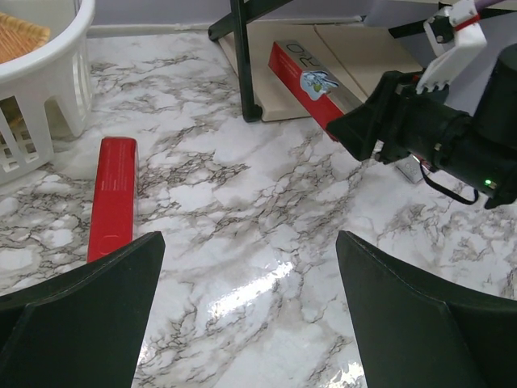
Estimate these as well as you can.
Which way — left or right — should the gripper slide to avoid the white basket seen at x=52, y=73?

right

Does the hand show up to the right of the red carton seen at x=114, y=213 in the frame? Reply YES or NO.

YES

Judging by the image, which way, down or up, should the white basket seen at x=52, y=73 go to reach the red carton seen at x=114, y=213?

down

